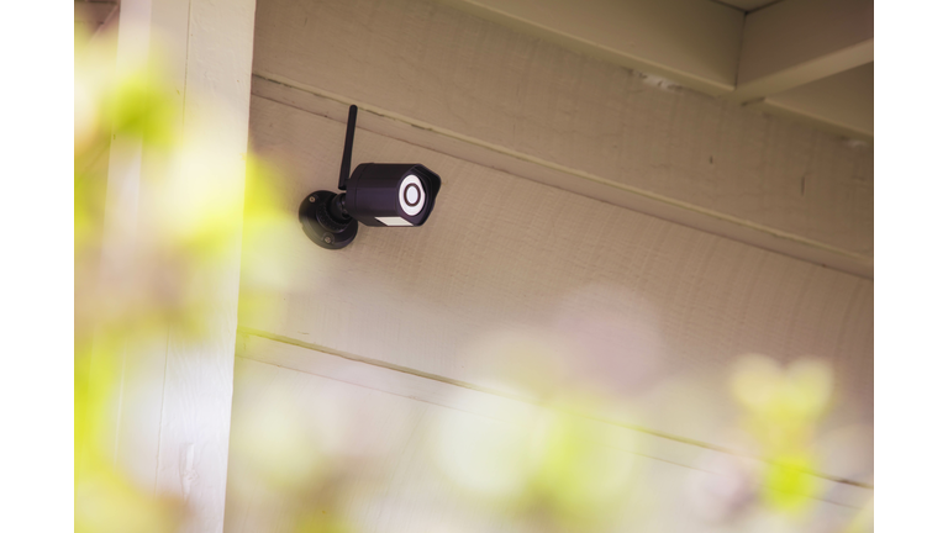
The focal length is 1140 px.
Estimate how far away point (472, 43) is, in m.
1.451
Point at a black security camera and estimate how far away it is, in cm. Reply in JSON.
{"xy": [368, 198], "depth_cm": 124.9}
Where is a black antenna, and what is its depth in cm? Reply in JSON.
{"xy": [347, 148], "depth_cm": 132.2}
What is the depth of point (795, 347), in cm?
159.2
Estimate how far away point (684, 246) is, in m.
1.539
